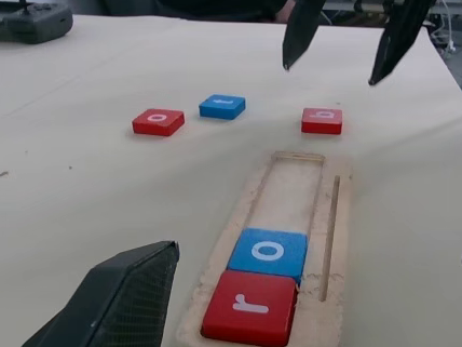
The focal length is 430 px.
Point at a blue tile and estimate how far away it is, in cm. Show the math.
Pixel: (272, 252)
Endpoints: (237, 245), (303, 260)
Span in the image = sqrt((303 - 237)^2 + (260 - 245)^2) = 68 px
Real span ≈ 3.3 cm
Distance from the camera = focal length * real span / span in the image = 430 * 3.3 / 68 = 20.9 cm
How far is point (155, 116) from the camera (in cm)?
34.4
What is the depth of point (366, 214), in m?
0.245
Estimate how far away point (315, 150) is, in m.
0.315
